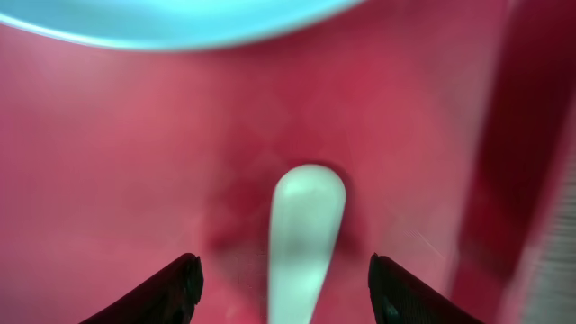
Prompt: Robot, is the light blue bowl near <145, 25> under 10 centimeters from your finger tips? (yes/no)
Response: yes

